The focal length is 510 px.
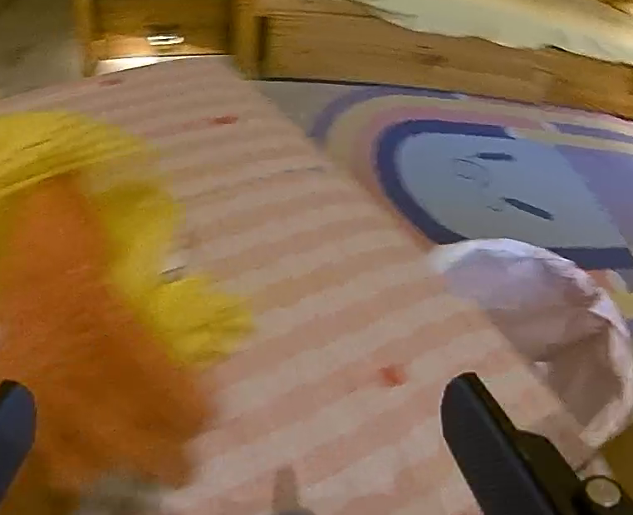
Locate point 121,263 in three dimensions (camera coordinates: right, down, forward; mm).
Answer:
(-90, 3, 226)

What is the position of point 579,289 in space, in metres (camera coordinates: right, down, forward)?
(0.312, 0.038, 0.547)

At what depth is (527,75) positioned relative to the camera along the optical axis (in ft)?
4.752

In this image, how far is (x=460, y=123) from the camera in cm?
134.6

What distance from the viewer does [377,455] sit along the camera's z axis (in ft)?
0.705

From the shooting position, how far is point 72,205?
7.17 inches

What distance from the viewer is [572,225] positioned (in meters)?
1.097

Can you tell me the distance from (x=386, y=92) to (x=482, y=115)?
29.1cm

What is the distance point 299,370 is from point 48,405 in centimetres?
11.9

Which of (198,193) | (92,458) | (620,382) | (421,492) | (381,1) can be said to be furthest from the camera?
(381,1)

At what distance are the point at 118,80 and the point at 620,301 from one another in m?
1.009

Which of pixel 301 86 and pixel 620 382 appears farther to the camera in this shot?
pixel 301 86

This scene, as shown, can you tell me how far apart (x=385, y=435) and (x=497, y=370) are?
0.079 metres

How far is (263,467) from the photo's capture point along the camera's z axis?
0.204 metres

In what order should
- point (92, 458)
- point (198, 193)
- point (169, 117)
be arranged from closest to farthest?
point (92, 458) → point (198, 193) → point (169, 117)

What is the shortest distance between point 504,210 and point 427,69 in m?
0.550

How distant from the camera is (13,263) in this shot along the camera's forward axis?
0.163 m

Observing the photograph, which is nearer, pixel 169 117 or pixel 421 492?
pixel 421 492

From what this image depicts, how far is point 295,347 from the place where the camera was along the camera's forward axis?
251mm

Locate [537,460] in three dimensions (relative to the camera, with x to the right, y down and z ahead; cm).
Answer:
(4.1, 3.6, 8.1)

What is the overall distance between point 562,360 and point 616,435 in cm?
18.8

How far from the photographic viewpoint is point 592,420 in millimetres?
434

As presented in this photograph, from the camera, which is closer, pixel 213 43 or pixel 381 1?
pixel 381 1
